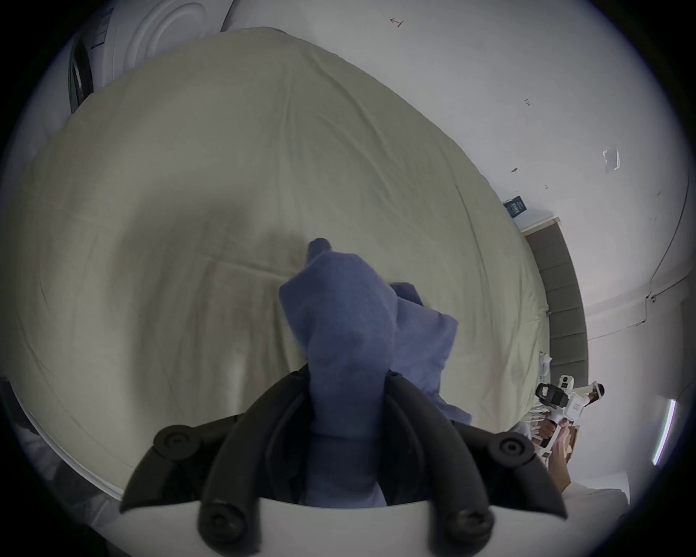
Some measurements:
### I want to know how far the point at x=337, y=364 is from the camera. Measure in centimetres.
Approx. 8.3 centimetres

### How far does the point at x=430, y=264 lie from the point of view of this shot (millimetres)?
Approx. 275 millimetres

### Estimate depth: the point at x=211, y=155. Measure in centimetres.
Approx. 14.8 centimetres

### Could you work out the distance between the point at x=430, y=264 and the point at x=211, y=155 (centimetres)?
Approx. 29.7 centimetres

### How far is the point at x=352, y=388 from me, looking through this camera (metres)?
Approx. 0.079 metres

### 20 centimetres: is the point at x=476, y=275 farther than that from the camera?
Yes

